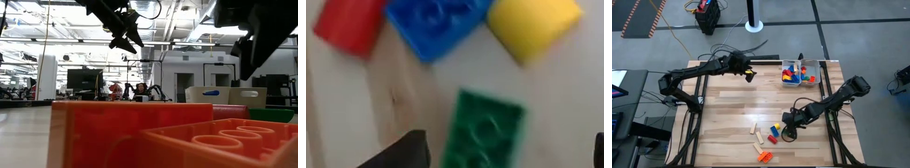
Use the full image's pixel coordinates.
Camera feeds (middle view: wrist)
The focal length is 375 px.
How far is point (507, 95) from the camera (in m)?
0.185
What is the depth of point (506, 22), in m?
0.168
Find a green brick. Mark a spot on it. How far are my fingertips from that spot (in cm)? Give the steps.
Where the fingertips would meet: pixel (516, 146), depth ≈ 10.9 cm
Green brick: pixel (481, 147), depth ≈ 16.7 cm
Ahead = object depth - fingertip depth = 16.7 - 10.9 = 5.8 cm
Right of the fingertips ≈ -1.0 cm
Down from the fingertips ≈ 1.1 cm
Distance = √(ahead² + right² + down²) = √(5.8² + (-1.0)² + 1.1²) = 6.0 cm
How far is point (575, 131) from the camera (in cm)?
17.7
